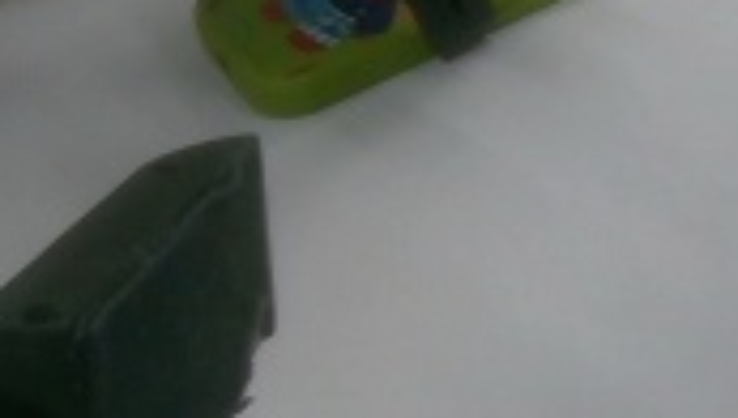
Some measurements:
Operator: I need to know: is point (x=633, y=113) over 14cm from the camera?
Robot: yep
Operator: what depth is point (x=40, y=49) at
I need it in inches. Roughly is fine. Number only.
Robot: 14
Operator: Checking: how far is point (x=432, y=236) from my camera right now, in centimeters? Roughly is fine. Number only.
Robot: 26
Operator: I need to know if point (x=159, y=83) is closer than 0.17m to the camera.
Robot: nope
